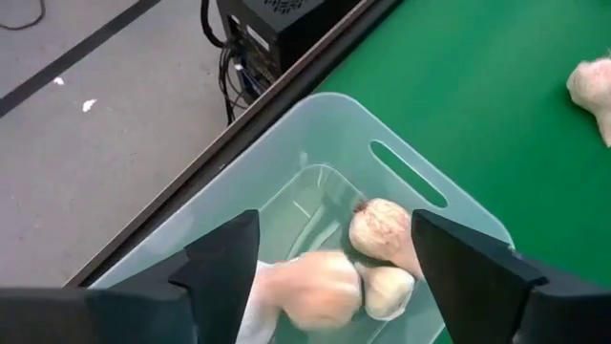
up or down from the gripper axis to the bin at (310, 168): Down.
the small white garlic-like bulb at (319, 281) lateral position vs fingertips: Left: 0.5 cm.
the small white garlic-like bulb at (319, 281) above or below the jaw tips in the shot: Below.
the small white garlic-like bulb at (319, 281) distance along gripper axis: 3.3 cm.
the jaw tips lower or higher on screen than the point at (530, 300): Higher.
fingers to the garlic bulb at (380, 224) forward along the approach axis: 7.4 cm.
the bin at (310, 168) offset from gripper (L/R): Left: 0.9 cm.
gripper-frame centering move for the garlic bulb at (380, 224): Right: 3.5 cm, down: 3.9 cm.
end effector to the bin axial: 13.2 cm.
